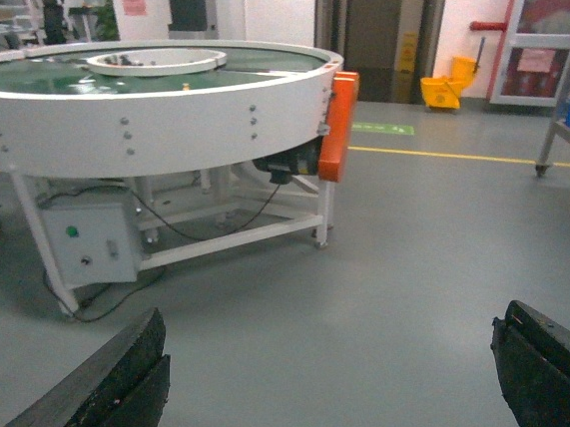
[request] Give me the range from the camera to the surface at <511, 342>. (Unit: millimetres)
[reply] Around 94 mm
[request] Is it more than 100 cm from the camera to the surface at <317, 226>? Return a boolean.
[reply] True
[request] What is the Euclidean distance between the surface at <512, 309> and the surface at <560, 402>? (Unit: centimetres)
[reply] Around 2.4 cm
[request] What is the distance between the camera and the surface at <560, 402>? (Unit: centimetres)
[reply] Around 7.7 cm
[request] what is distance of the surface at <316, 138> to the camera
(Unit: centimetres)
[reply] Around 159.7 cm
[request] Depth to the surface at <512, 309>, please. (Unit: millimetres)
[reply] Around 96 mm
